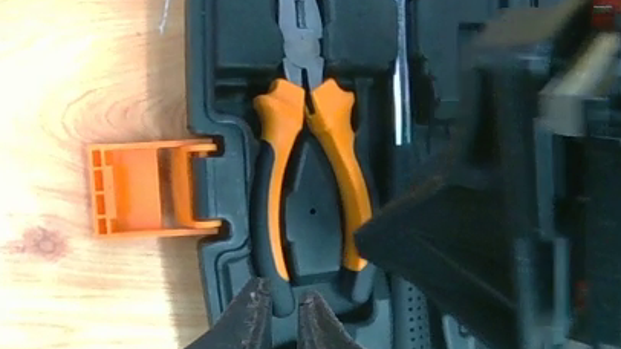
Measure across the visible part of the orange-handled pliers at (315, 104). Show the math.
True size ≈ 4.2 cm
Edge pixels: (253, 103), (354, 105)
Apparent size = sqrt((354 - 253)^2 + (105 - 103)^2) = 101 px
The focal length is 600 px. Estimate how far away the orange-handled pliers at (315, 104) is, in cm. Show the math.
Distance from the camera = focal length * true size / apparent size = 600 * 4.2 / 101 = 25.0 cm
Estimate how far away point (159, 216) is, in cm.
23.4
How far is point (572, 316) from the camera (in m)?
0.155
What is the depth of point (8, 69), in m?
0.218
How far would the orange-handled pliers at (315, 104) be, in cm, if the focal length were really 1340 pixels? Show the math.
Distance from the camera = focal length * true size / apparent size = 1340 * 4.2 / 101 = 55.7 cm
